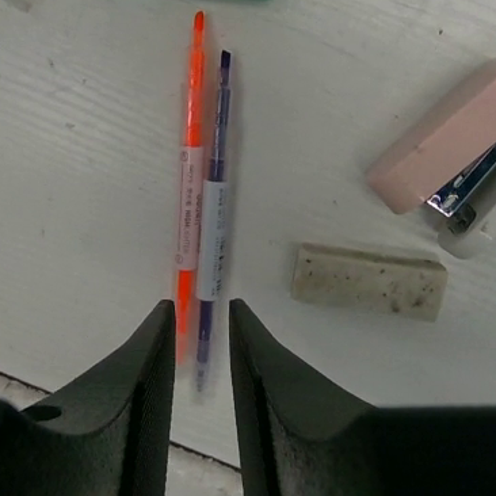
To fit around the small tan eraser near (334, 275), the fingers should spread two centimetres.
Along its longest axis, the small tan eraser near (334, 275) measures five centimetres.
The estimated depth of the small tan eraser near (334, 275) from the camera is twenty centimetres.
